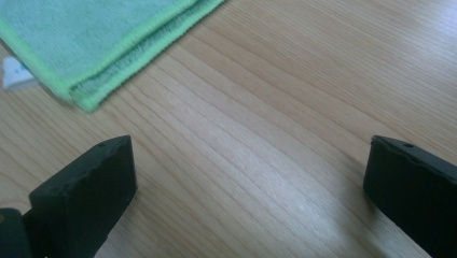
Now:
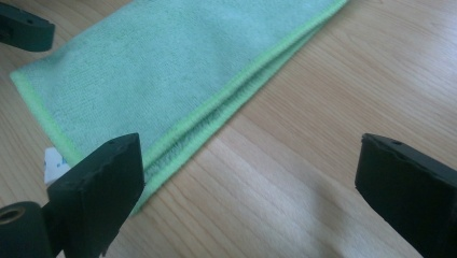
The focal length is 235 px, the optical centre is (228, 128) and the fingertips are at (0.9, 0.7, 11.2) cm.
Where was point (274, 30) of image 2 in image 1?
out of view
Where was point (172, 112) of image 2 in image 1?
[133, 17]
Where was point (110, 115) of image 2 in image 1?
[70, 25]
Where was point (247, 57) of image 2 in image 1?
out of view
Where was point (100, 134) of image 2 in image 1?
[59, 41]
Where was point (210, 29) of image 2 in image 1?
out of view
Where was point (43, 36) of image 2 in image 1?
out of view
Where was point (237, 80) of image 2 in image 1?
out of view
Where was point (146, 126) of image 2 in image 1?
[105, 30]
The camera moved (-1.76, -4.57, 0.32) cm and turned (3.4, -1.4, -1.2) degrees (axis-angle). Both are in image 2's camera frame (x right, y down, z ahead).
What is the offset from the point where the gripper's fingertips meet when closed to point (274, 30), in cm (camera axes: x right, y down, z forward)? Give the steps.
Match in image 1: out of view, so can't triangulate
Depth by eye ≈ 16.0 cm
Right of the camera = (x − centre x) × depth / focal length = (274 − 228) × 16.0 / 235 = 3.1 cm
Down from the camera = (y − centre y) × depth / focal length = (30 − 128) × 16.0 / 235 = -6.7 cm
From the fingertips = (right, down, depth) − fingertips = (3.1, -6.7, 16.0) − (0.9, 0.7, 11.2) = (2.2, -7.4, 4.8) cm
Would closing now pinch that exact spot? no
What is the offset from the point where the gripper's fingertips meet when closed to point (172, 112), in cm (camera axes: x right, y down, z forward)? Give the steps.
Match in image 1: (133, 17)
Lens distortion: small
Without the rotation = (133, 17) rotated by (-3.4, 1.4, 1.2) degrees = (144, 33)
Shift in y = 33 − 112 = -79 px
Pixels from centre = 33 − 128 = -95 px
Depth = (focal length × move down − pixels from centre × move ahead) / shift = (235 × (-4.57) − (-95) × 0.32) / (-79) = (-1073.95 − (-30.4)) / (-79) = -1043.55 / (-79) = 13.2 cm
Right of the camera = (x − centre x) × depth / focal length = (172 − 228) × 13.2 / 235 = -3.1 cm
Down from the camera = (y − centre y) × depth / focal length = (112 − 128) × 13.2 / 235 = -0.9 cm
From the fingertips = (right, down, depth) − fingertips = (-3.1, -0.9, 13.2) − (0.9, 0.7, 11.2) = (-4.0, -1.6, 2.0) cm
Would closing now pinch that exact spot? no
